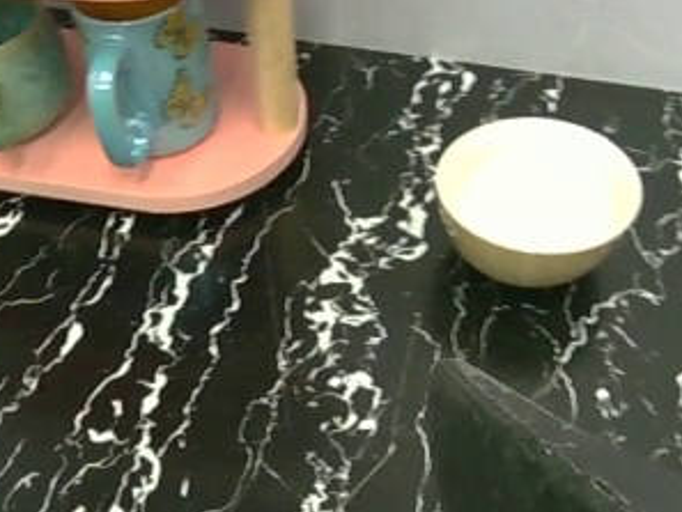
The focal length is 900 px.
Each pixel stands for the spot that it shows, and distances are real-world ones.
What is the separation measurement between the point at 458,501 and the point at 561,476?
39mm

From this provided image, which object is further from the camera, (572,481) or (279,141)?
(279,141)

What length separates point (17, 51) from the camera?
58.2 cm

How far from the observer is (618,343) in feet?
1.794

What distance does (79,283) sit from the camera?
0.585m

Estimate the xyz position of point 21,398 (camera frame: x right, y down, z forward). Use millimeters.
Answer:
(-194, 87, 526)

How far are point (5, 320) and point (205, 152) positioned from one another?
0.178m

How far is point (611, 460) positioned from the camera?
0.342 ft

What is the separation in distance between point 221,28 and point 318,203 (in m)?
0.230

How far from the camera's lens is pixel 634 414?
0.514 m

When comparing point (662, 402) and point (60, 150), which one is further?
point (60, 150)

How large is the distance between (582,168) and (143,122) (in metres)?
0.274

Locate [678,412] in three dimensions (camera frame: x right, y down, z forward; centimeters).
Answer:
(18.0, 8.5, 51.5)

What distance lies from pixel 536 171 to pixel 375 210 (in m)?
0.111

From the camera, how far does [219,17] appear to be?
0.762m

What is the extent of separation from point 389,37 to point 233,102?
156 mm

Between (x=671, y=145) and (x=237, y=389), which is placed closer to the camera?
(x=237, y=389)

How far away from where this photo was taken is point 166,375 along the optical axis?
0.535 metres

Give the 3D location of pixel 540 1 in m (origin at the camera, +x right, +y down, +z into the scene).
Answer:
(0.142, -0.185, 0.679)

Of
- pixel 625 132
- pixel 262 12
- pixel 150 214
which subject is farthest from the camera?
pixel 625 132

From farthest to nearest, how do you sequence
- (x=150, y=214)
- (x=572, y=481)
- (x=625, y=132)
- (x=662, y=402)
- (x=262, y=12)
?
1. (x=625, y=132)
2. (x=150, y=214)
3. (x=262, y=12)
4. (x=662, y=402)
5. (x=572, y=481)

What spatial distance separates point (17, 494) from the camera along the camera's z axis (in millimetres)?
483

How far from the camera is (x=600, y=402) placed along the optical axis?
0.520 meters
